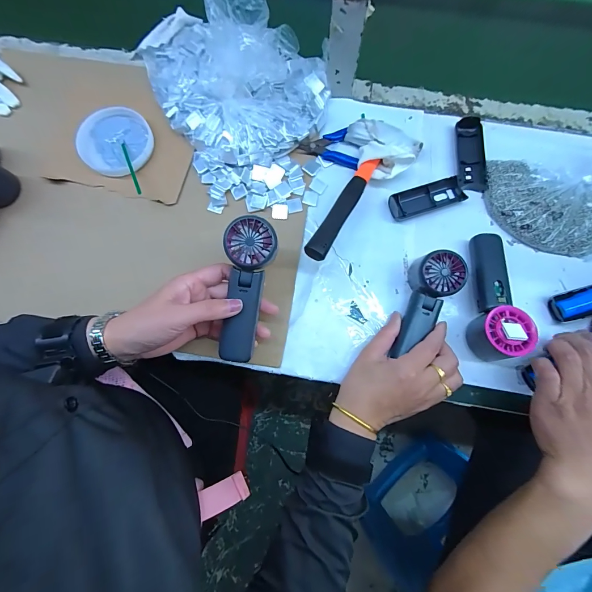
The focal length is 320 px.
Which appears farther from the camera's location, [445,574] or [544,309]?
[544,309]

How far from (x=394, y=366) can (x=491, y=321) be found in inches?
4.95

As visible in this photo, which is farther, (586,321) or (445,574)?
(586,321)

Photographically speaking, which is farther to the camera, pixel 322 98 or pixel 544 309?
pixel 322 98

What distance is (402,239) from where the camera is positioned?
17.03 inches

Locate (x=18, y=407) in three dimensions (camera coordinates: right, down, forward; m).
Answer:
(-0.197, 0.079, 0.225)

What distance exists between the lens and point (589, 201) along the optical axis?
16.36 inches

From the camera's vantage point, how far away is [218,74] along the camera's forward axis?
0.398 metres

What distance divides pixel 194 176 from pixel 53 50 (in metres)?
0.335

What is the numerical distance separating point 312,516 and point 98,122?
574 millimetres

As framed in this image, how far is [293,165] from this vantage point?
45.1 cm

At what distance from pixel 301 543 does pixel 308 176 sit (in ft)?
1.427

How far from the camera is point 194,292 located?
1.111 feet

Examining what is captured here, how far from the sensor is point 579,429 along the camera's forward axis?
0.311 metres

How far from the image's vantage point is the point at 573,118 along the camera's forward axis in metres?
0.466

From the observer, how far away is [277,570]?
0.312 meters

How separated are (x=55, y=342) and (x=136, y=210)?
0.702 ft

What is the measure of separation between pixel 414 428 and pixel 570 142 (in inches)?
35.21

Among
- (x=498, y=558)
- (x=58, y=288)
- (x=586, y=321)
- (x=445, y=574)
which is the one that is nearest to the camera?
(x=498, y=558)

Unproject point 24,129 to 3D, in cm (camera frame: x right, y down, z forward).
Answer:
(-41.0, -25.2, 47.8)

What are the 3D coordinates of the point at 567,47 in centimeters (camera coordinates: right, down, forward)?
(48.2, -44.0, 56.3)

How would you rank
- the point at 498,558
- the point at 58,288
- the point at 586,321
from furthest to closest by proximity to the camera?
the point at 58,288 > the point at 586,321 > the point at 498,558

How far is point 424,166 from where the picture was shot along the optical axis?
45.7 cm
